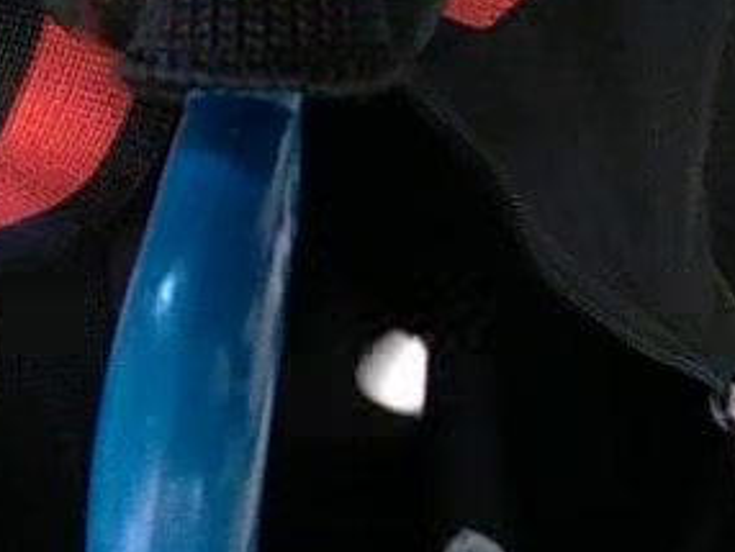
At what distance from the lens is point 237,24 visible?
0.057 metres

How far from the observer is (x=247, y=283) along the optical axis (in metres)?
0.074

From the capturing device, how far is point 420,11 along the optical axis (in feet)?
0.253

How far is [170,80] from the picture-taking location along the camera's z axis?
0.203 feet

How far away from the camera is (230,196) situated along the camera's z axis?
74 millimetres

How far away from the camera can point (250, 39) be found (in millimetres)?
57

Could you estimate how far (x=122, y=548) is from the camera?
0.071m

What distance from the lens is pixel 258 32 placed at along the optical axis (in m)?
0.057
